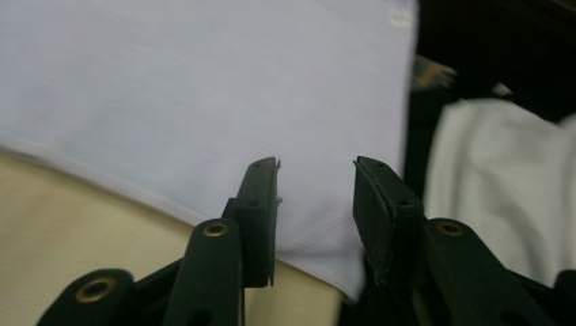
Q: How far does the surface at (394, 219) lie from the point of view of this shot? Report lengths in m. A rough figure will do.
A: 0.07 m.
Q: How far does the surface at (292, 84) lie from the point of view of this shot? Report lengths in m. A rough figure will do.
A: 0.23 m.
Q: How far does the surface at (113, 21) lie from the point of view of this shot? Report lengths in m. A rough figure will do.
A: 0.21 m.
